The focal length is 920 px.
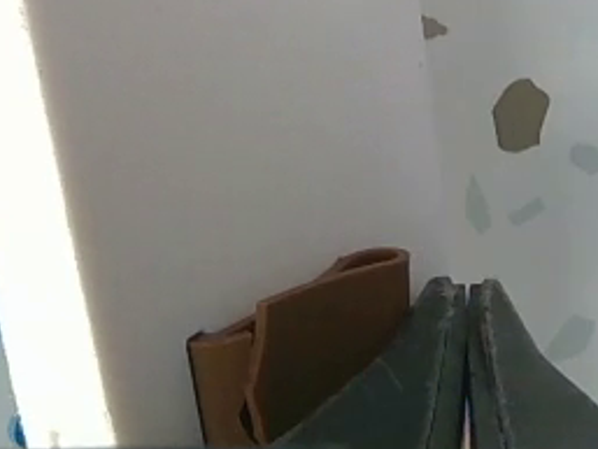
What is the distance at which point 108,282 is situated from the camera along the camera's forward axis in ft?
0.32

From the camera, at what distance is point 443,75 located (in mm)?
228

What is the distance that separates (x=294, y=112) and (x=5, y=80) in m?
0.04

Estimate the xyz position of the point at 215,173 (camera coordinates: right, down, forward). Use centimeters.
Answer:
(-0.9, -0.6, 10.9)

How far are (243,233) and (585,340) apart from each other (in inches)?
5.45

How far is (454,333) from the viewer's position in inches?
4.54

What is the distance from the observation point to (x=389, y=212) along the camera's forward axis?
135mm

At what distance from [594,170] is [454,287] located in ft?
0.29

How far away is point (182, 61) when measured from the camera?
0.344ft

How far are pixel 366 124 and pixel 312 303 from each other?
0.095 feet

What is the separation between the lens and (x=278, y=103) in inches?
4.59

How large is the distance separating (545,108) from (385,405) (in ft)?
0.45

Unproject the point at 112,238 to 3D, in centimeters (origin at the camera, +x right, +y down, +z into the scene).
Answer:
(-1.9, 0.1, 9.9)

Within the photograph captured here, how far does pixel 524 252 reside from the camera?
0.23m

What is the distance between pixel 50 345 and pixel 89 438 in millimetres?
11

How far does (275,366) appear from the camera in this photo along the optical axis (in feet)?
0.36

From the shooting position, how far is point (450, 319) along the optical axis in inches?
4.74

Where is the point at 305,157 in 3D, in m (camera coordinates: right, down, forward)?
(0.001, -0.009, 0.121)
